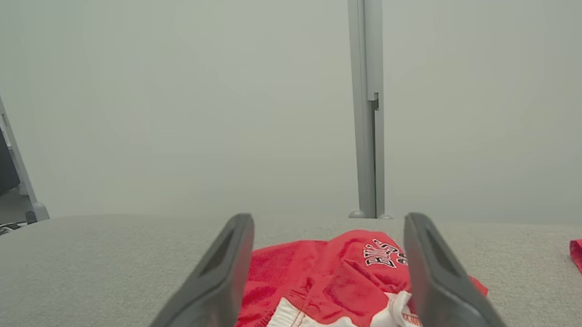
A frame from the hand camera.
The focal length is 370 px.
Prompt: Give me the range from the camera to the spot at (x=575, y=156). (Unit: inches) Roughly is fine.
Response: Close to 26 in.

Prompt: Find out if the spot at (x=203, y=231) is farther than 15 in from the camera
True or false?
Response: True.

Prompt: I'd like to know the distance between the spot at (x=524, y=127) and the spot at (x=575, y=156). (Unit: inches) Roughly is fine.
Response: Looks like 4 in.

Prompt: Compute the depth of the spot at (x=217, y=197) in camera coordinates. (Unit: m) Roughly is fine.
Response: Depth: 0.97 m.

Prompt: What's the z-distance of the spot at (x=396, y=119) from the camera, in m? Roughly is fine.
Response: Depth: 0.75 m.

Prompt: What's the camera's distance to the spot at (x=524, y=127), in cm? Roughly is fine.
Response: That's 67 cm.

